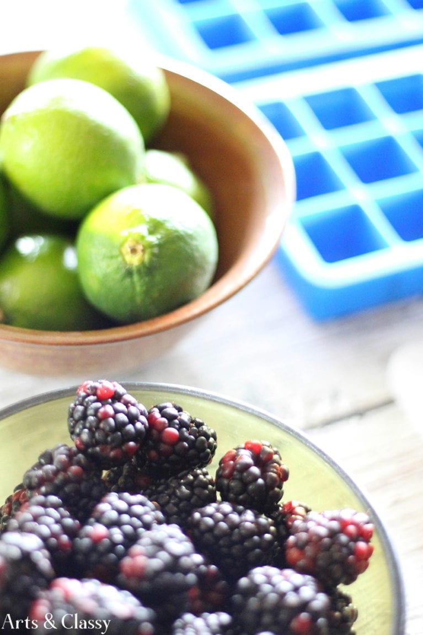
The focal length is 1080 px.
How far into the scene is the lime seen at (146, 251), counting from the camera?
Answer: Approximately 37.1 cm.
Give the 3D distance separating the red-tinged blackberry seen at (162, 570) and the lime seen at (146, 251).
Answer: Approximately 12.7 cm.
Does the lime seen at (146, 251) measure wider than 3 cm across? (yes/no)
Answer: Yes.
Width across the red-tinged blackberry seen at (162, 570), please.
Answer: Approximately 2.2 cm.
